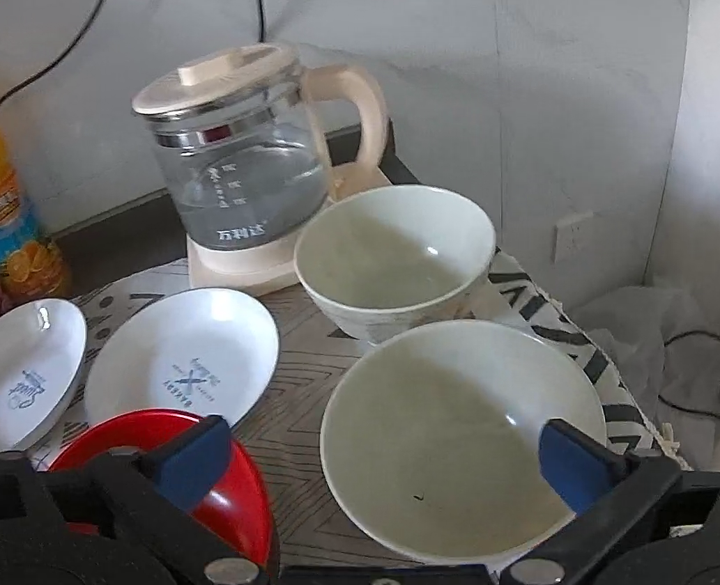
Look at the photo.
Camera distance of the spot at pixel 149,389? approximately 41.3 cm
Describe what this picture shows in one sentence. A robot gripper reaches over a patterned tablecloth holding white dishes, a red bowl, two large pale bowls and a glass electric kettle with liquid in it.
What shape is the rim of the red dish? Round
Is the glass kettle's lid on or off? On
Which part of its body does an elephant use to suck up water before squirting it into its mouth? An elephant uses its trunk.
I'm trying to tell which is farther from the camera, the spot at pixel 309,11 or the red bowl near 232,500. the spot at pixel 309,11
Distance from camera to the spot at pixel 678,90 minus distance to the spot at pixel 7,274: what is it? approximately 25.8 cm
